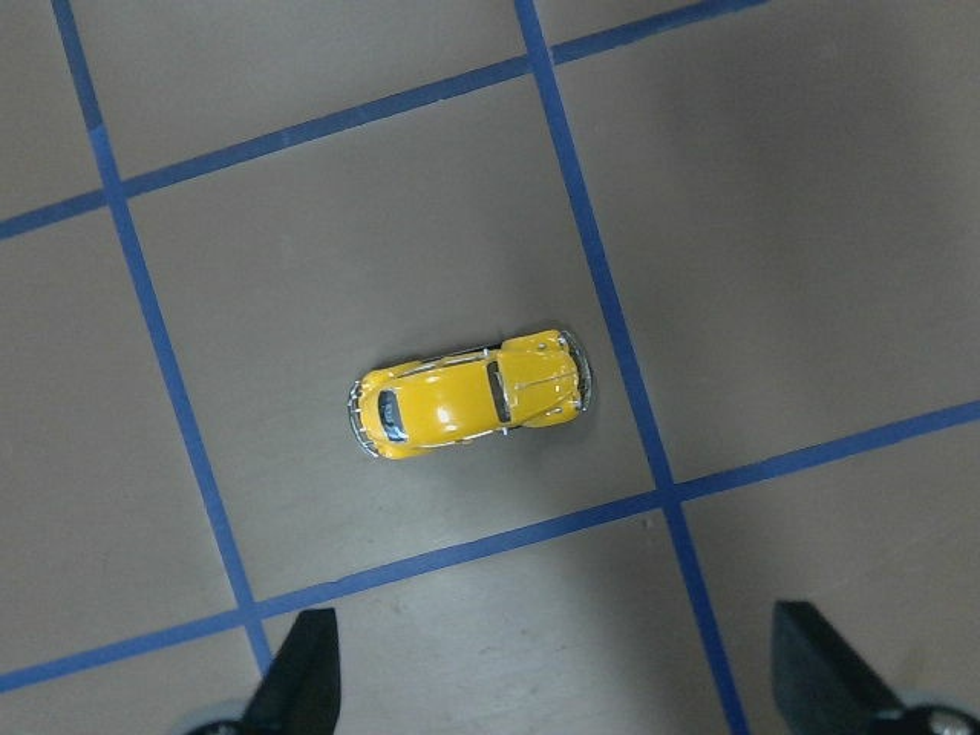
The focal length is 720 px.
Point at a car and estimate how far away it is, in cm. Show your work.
Position in the image: (409, 409)
Edges: (351, 423), (590, 368)
Apparent span = sqrt((590 - 351)^2 + (423 - 368)^2) = 245 px
True span: about 13.3 cm
Depth = focal length * true span / apparent span = 720 * 13.3 / 245 = 39.1 cm
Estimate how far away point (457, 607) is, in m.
0.402
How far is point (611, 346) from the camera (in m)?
0.389
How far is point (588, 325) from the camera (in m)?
0.388
